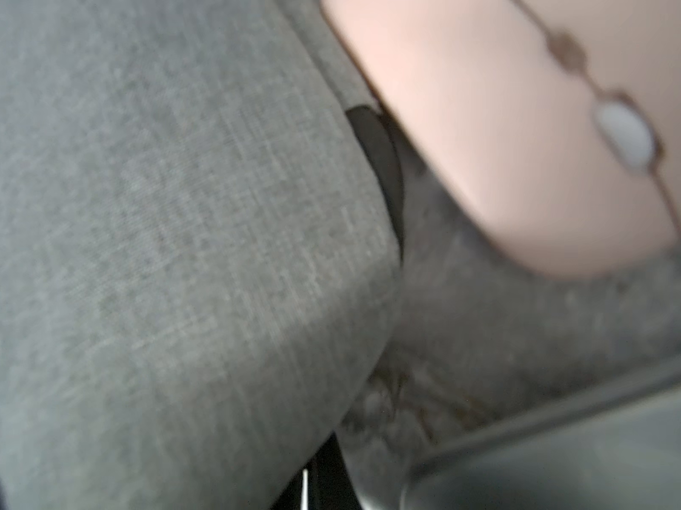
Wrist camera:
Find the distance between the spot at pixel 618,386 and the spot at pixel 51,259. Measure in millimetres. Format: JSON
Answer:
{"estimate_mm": 128}
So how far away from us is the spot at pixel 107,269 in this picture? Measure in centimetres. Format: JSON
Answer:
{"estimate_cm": 5.7}
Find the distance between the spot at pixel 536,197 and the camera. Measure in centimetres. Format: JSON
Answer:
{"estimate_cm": 6.7}
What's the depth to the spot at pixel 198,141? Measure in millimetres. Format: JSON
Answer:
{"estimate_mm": 61}
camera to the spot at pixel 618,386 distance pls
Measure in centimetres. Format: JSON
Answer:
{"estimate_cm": 6.8}
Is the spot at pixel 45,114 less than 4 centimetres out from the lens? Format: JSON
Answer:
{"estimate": false}
